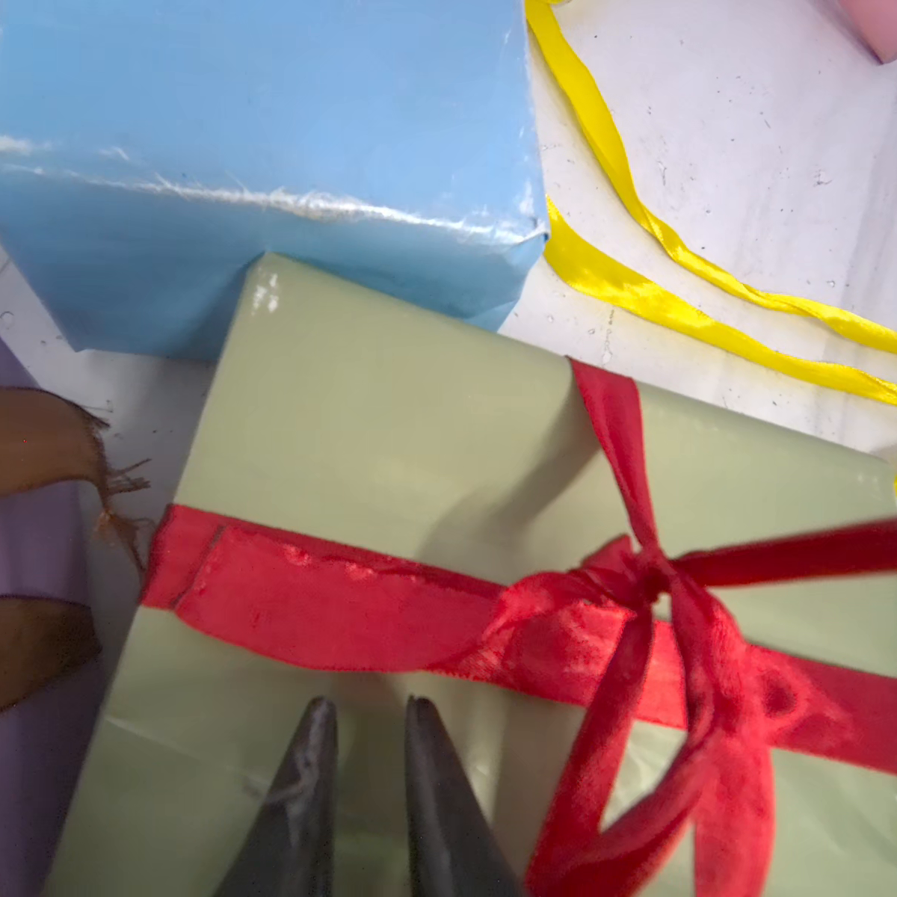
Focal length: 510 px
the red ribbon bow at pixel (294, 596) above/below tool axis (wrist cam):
17 millimetres up
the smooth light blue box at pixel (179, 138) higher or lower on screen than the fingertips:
higher
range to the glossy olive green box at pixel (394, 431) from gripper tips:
56 millimetres
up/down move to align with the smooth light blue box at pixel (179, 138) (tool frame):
93 millimetres up
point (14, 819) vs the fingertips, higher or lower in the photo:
lower
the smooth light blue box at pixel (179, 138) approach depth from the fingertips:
61 millimetres
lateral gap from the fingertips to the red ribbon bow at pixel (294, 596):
17 millimetres left
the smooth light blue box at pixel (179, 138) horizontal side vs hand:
left
